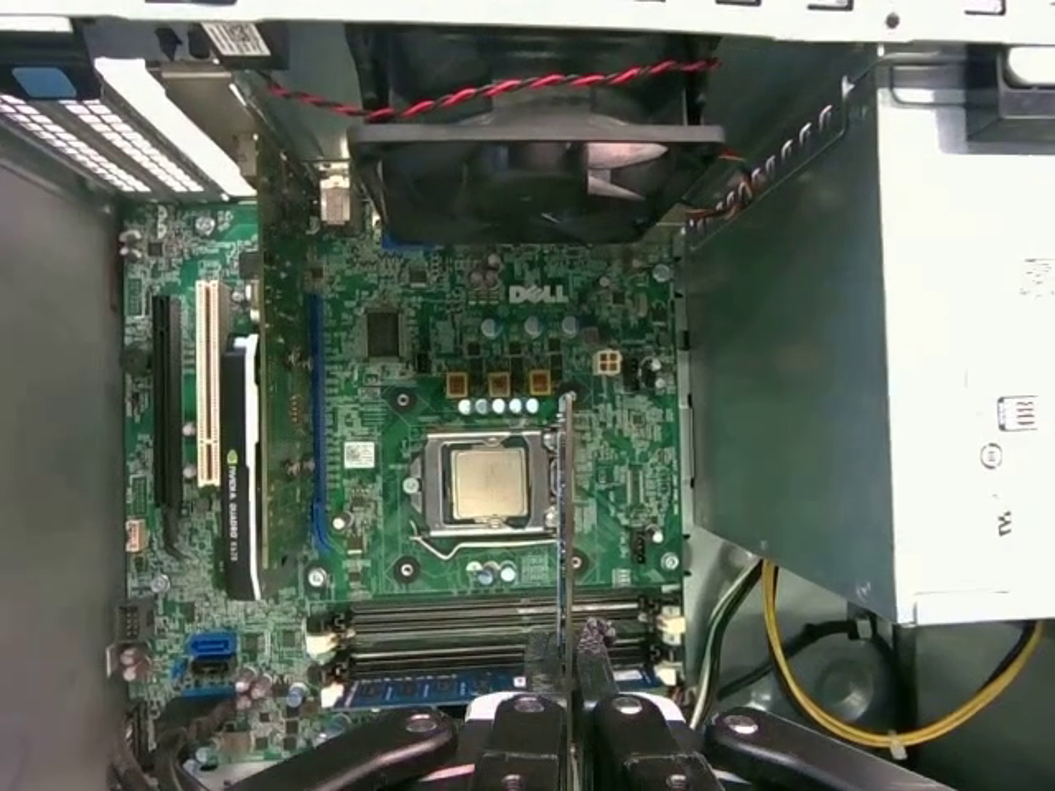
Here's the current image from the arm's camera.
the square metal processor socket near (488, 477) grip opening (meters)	0.033
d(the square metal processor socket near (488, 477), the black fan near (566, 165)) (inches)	5.7
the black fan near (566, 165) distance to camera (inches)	7.3
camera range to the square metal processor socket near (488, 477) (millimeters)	287
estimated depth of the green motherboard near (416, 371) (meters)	0.289
